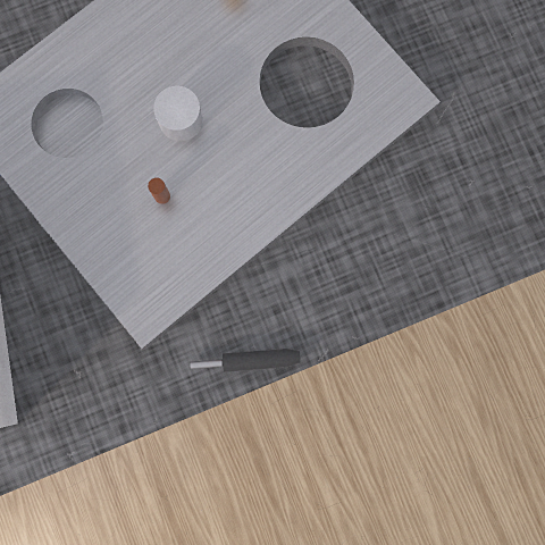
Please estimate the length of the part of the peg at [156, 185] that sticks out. Approximately 0.023 m
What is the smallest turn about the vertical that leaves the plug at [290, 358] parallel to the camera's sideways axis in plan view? Approximately 4 deg
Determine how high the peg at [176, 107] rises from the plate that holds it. Approximately 0.019 m
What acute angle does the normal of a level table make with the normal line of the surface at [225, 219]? Approximately 0 deg
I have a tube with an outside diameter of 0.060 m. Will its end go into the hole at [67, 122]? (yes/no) No
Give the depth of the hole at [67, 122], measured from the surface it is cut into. Approximately 0.009 m
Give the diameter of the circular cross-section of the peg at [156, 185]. Approximately 0.009 m
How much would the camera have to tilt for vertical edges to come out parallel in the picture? Approximately 83 deg
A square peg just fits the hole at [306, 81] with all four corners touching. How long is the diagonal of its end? Approximately 0.053 m
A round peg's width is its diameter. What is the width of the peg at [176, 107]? Approximately 0.024 m
